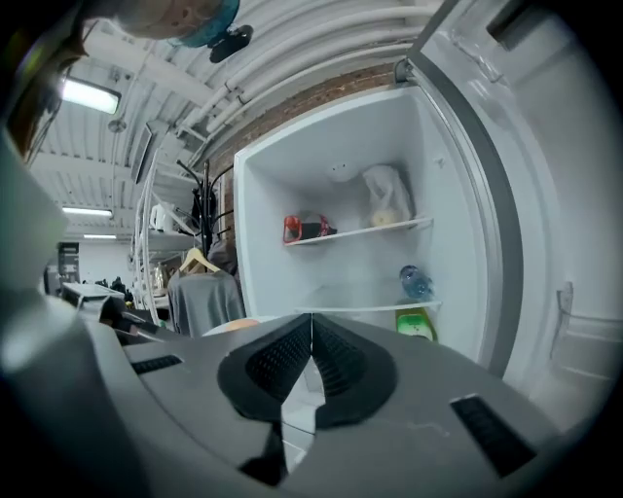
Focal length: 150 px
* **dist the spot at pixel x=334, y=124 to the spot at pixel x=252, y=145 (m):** 0.207
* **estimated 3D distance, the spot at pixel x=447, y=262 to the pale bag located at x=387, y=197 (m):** 0.247
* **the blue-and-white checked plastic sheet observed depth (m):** can't see any blue-and-white checked plastic sheet
